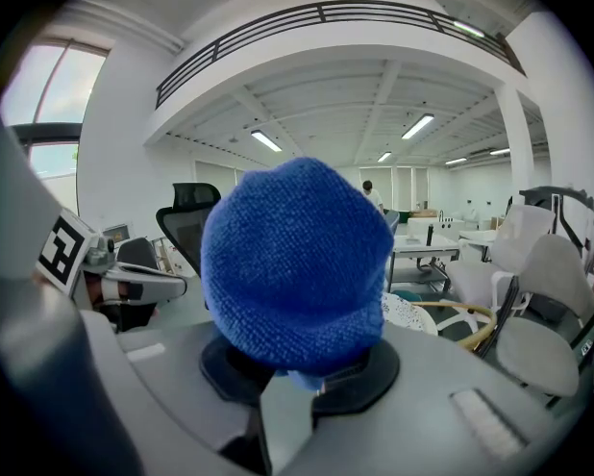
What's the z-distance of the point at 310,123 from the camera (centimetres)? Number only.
259.3
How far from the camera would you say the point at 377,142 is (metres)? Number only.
3.458
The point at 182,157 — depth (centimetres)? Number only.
241.4
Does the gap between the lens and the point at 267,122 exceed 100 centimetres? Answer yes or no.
yes
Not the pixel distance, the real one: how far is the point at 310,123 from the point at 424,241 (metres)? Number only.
3.018
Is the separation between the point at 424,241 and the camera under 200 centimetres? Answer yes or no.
yes
